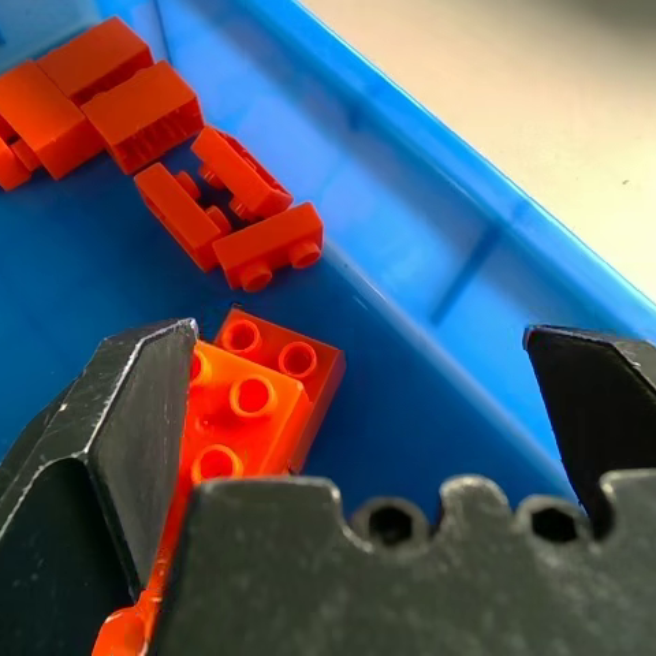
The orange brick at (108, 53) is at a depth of 16.6 cm.
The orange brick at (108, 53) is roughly 2.0 cm across.
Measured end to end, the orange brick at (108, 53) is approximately 2.9 cm.
